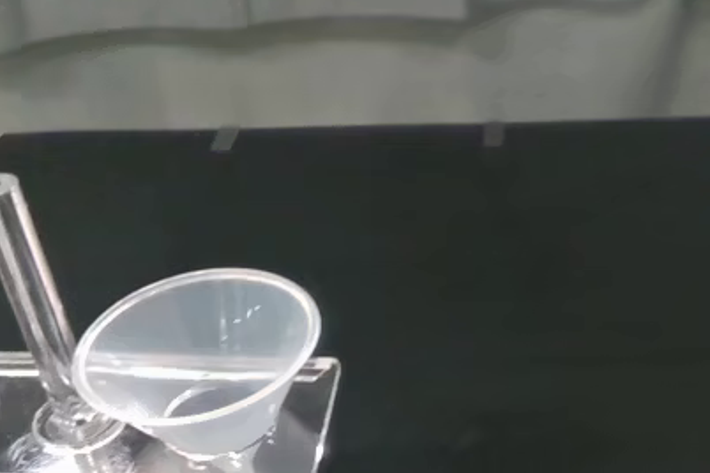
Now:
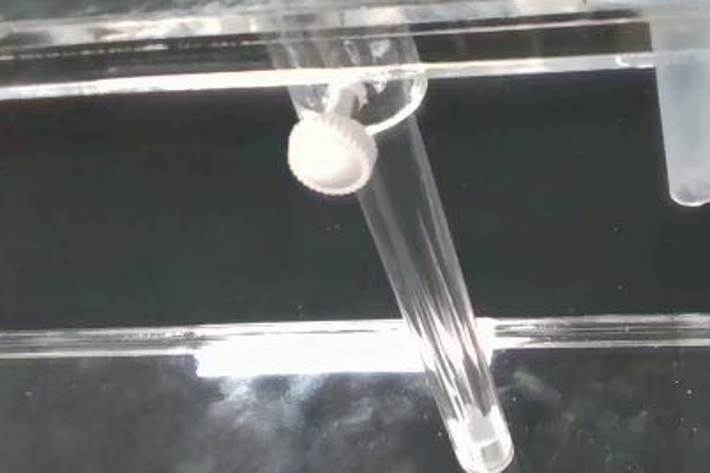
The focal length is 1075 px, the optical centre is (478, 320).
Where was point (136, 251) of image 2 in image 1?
out of view
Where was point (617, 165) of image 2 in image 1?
out of view
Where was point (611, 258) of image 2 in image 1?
out of view
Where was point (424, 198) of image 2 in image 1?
out of view
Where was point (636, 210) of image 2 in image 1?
out of view
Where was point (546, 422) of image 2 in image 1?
out of view
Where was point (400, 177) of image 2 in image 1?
out of view
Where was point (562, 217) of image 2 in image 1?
out of view
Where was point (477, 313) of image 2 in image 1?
out of view
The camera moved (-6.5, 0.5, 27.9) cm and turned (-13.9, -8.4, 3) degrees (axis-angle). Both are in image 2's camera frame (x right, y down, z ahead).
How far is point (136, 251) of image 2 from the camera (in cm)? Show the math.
Match in image 1: out of view, so can't triangulate
Depth ≈ 38.2 cm
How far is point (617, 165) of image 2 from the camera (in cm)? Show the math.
Match in image 1: out of view, so can't triangulate
Depth ≈ 36.6 cm
